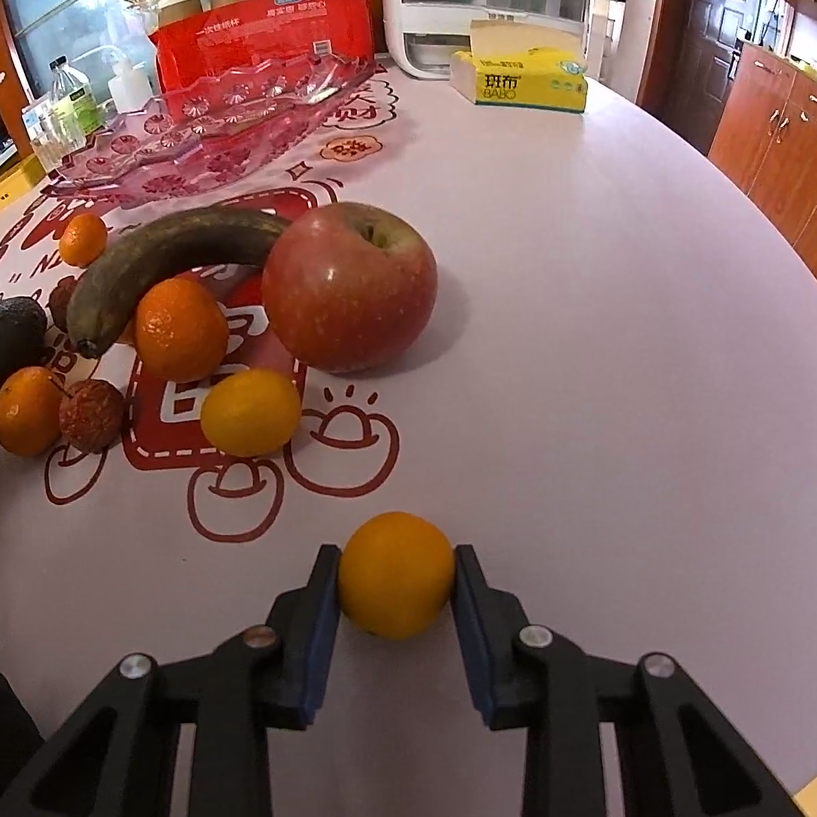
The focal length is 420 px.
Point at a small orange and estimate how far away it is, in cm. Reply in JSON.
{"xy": [395, 576], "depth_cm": 10.2}
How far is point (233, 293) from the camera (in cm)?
19.7
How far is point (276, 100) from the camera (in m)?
0.294
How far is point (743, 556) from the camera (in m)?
0.127
